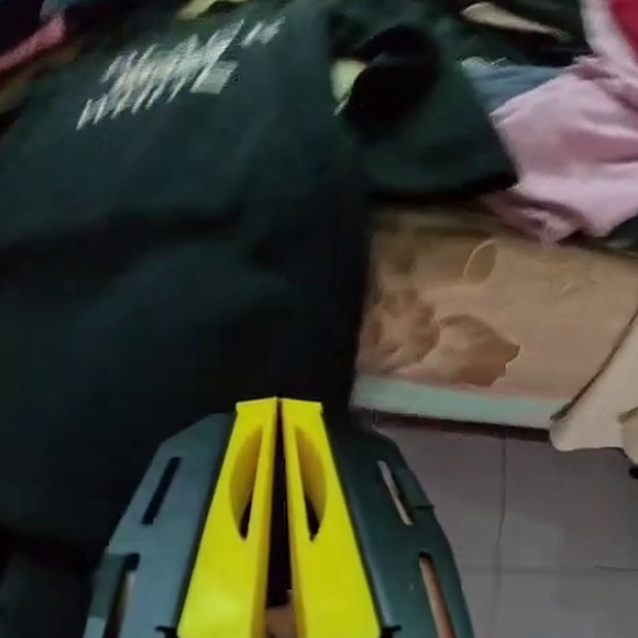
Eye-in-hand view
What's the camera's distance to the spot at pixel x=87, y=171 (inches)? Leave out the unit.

17.7

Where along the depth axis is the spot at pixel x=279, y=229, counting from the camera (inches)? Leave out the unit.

13.7

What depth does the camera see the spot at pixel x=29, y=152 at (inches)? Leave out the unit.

20.5

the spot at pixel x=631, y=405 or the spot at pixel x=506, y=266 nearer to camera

spot at pixel x=506, y=266

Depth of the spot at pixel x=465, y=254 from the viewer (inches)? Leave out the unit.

14.1

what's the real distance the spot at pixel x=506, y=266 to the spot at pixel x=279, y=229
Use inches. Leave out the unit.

8.5

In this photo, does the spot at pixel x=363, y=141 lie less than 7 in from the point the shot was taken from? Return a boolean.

False

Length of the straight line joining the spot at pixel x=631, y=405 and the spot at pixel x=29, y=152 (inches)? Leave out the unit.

39.0

